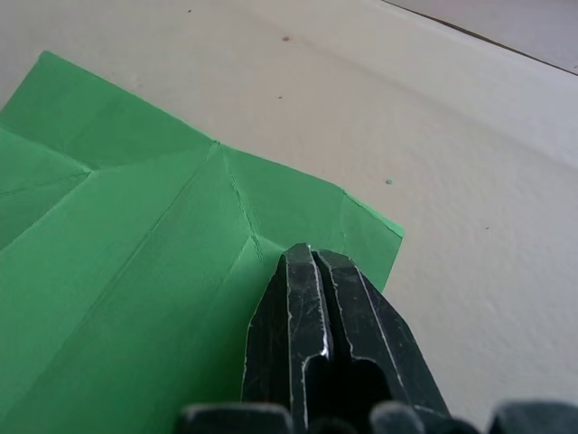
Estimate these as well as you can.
| depth of point (430, 153) | 0.127m |
| point (22, 261) camera depth | 0.098m |
| point (465, 95) vs point (504, 272) closest | point (504, 272) |
| point (571, 195) depth from viewpoint | 0.118m |
| distance from point (430, 153) to point (571, 195) | 0.048m |
